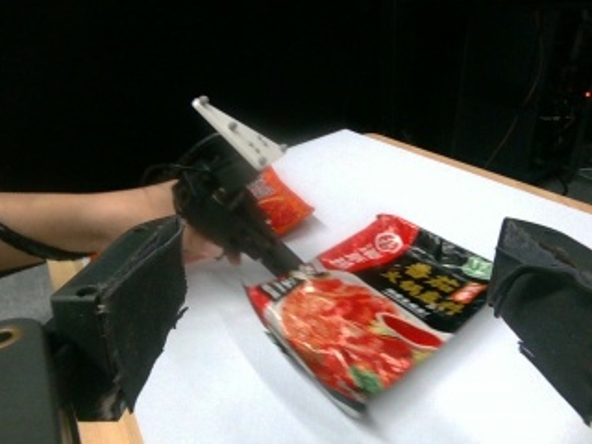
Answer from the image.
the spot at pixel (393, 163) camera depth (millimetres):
618
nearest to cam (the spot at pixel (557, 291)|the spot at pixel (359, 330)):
spot at pixel (557, 291)
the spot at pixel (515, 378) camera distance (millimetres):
288
